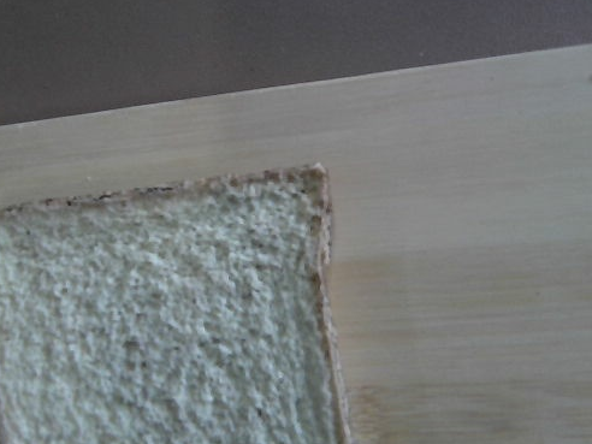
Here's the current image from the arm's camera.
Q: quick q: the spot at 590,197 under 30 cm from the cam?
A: yes
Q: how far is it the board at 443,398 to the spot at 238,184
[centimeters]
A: 9
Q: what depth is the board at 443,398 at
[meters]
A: 0.16
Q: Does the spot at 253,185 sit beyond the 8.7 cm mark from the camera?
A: yes
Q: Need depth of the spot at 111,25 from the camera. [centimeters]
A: 19
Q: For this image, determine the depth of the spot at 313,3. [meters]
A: 0.18
